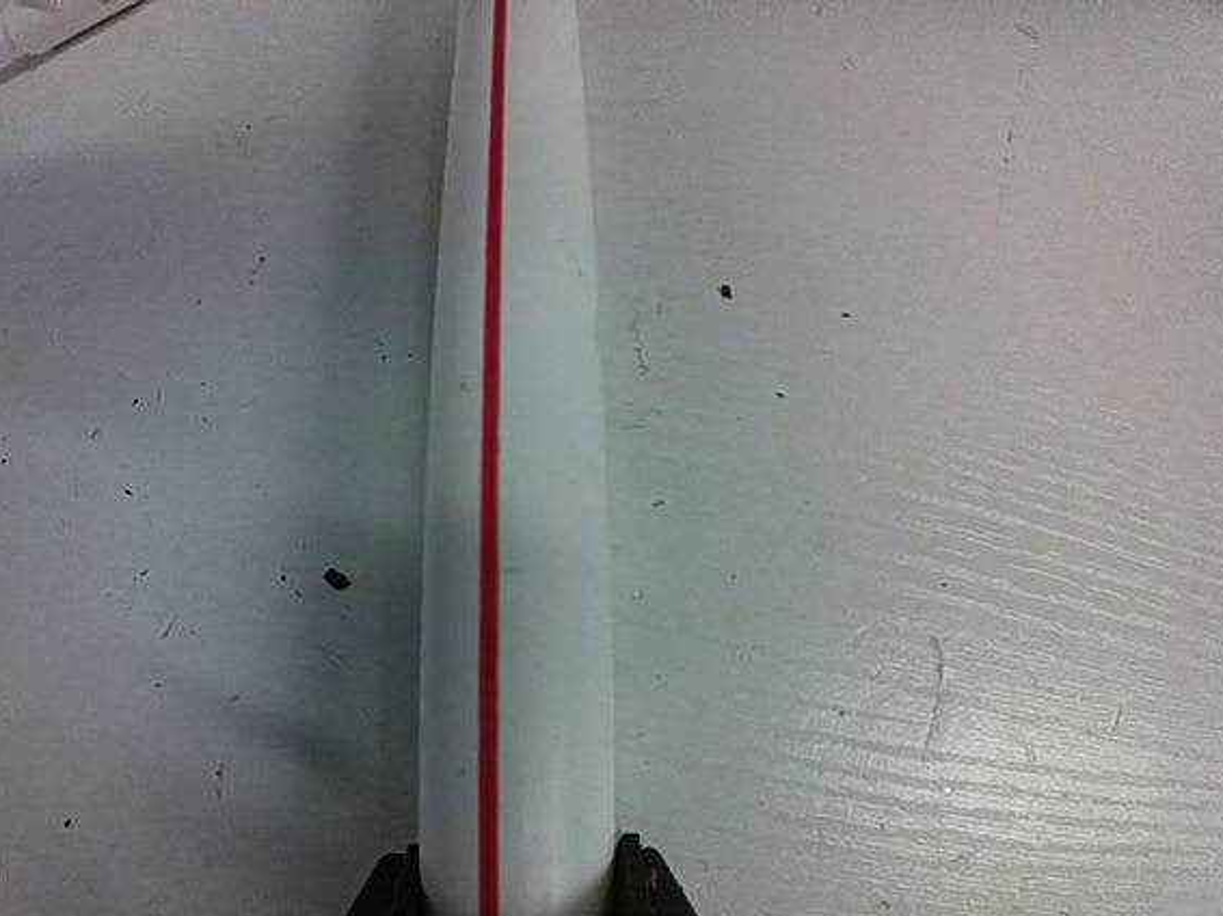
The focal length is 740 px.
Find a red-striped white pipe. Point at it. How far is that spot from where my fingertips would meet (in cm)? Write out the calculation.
Where the fingertips would meet: pixel (530, 877), depth: about 9.4 cm
Red-striped white pipe: pixel (515, 841), depth: about 8.6 cm
Ahead = object depth - fingertip depth = 8.6 - 9.4 = -0.8 cm
Right of the fingertips: about -0.2 cm
Down from the fingertips: about -1.0 cm
Distance = sqrt(ahead^2 + right^2 + down^2) = sqrt((-0.8)^2 + (-0.2)^2 + (-1.0)^2) = 1.3 cm
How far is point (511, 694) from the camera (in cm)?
9.2
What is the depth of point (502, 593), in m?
0.097
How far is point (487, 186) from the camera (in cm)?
12.0
